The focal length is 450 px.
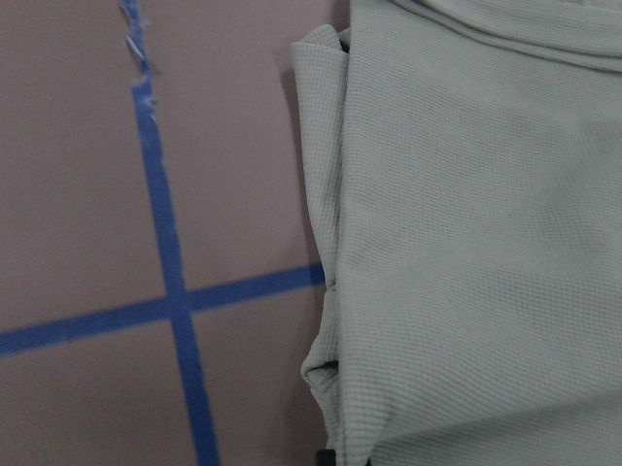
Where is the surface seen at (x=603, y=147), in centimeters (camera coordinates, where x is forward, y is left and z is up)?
(23.8, -15.4, 4.7)

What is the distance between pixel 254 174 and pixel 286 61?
6.4 centimetres

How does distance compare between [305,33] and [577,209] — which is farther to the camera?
[305,33]

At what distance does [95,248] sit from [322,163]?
0.365 ft

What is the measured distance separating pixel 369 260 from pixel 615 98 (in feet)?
0.588

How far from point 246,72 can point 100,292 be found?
0.128m

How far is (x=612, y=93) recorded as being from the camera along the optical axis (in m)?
0.255

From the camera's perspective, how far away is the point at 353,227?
0.204 meters

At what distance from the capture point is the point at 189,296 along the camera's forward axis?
206 mm

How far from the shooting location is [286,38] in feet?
0.780

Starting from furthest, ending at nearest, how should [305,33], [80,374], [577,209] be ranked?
1. [305,33]
2. [577,209]
3. [80,374]

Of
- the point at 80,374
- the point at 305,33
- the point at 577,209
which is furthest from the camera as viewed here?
the point at 305,33

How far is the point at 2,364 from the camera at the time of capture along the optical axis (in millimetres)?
188

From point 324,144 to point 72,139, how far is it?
0.385ft

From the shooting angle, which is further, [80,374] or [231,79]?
[231,79]

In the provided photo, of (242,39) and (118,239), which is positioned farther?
(242,39)

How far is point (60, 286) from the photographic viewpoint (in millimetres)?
199

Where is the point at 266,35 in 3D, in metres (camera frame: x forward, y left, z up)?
(0.237, 0.023, 0.105)

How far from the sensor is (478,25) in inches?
9.84

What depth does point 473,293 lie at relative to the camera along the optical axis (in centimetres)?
19.3

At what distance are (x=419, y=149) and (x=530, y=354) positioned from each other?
4.11 inches

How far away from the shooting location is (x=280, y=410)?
0.202m

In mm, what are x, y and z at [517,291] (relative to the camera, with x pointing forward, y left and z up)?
(196, -89, -24)
